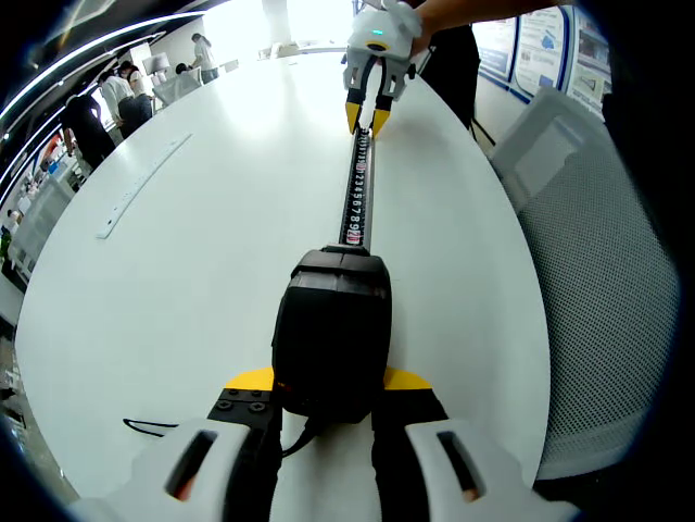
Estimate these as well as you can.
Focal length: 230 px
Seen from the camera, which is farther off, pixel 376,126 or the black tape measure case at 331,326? pixel 376,126
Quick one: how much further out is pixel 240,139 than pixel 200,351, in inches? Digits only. 6.8
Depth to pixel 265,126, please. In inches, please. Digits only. 13.4
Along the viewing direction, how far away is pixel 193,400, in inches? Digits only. 4.9
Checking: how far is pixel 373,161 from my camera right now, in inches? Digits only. 10.0
